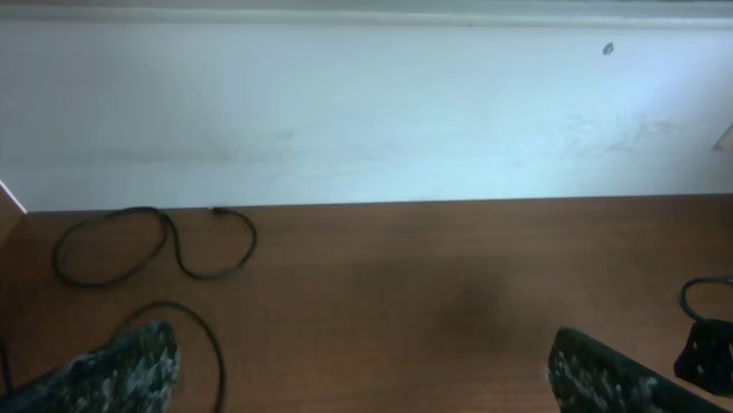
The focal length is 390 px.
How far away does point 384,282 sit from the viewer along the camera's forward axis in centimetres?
66.6

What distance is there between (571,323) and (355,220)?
0.415 metres

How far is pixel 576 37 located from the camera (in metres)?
0.594

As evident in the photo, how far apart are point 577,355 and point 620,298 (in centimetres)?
71.3

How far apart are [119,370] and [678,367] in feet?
1.705

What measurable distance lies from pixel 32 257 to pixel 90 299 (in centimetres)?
15.6

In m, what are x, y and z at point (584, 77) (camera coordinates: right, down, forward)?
(0.366, -0.217, 0.642)

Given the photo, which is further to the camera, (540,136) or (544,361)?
(540,136)

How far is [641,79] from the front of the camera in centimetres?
65.4

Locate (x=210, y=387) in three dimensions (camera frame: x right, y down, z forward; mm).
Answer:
(-213, 247, 534)

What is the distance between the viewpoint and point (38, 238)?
699mm

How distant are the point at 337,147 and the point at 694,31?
0.604 meters

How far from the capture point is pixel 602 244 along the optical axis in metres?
0.752

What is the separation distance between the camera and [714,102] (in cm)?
69.9

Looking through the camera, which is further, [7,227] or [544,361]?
[7,227]

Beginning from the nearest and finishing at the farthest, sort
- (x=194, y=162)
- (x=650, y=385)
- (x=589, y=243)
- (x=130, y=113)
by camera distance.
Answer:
1. (x=650, y=385)
2. (x=130, y=113)
3. (x=194, y=162)
4. (x=589, y=243)

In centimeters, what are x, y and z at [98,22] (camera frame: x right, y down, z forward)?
(-36.1, -24.9, 52.6)

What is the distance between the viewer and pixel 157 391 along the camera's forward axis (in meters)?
0.087

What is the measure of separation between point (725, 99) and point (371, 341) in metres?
0.774

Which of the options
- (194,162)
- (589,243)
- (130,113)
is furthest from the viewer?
(589,243)

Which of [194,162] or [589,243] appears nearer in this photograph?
[194,162]

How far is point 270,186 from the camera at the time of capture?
0.752 metres

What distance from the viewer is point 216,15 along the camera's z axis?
1.731 ft
